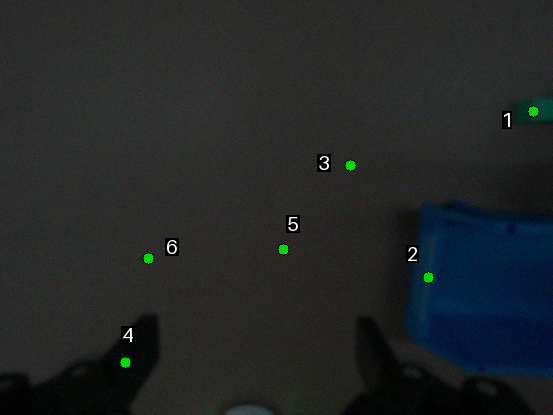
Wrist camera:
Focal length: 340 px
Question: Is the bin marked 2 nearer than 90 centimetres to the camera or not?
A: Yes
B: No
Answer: A

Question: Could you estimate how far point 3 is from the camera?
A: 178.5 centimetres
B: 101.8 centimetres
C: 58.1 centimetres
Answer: C

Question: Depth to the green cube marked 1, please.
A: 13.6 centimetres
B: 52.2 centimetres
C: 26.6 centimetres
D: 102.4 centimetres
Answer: B

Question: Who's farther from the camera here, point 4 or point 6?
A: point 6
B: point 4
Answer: A

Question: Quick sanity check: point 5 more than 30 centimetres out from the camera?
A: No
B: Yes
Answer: B

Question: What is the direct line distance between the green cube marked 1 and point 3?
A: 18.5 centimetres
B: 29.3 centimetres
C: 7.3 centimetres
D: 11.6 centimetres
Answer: B

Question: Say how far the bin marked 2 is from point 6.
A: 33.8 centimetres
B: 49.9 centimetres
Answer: B

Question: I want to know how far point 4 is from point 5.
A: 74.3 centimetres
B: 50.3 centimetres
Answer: B

